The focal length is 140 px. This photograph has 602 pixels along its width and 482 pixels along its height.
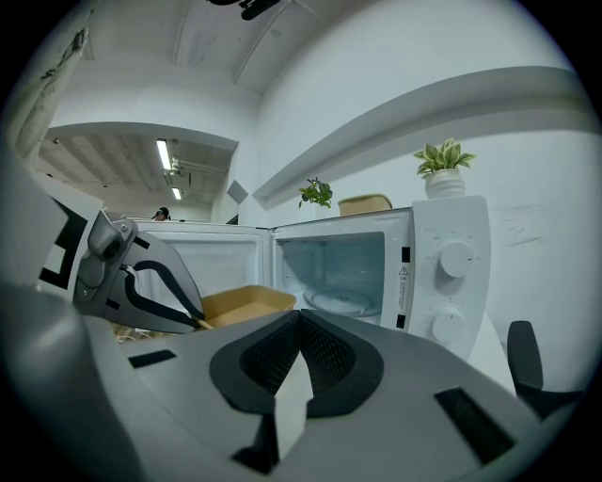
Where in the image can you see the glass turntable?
(338,302)

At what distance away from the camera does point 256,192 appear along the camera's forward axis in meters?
1.285

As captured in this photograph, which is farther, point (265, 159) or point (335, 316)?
point (265, 159)

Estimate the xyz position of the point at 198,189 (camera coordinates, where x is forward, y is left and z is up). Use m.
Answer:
(3.905, 3.335, 1.641)

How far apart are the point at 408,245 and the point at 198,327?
28.9cm

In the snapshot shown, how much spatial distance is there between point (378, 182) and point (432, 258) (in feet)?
1.777

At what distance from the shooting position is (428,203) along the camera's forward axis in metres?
0.133

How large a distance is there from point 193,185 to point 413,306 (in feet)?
17.202

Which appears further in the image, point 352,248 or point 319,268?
point 319,268

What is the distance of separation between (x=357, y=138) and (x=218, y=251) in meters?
0.756

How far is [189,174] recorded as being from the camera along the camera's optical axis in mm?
3058

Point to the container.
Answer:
(247, 304)

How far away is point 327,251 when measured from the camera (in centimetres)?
57.4

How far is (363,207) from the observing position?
0.896 feet

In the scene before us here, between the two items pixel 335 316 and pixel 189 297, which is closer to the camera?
pixel 335 316

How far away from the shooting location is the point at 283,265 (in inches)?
16.87

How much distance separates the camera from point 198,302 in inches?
5.13

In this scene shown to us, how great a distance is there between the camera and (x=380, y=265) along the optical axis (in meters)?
0.425

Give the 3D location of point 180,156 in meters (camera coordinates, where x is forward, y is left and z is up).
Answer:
(2.424, 2.792, 1.937)
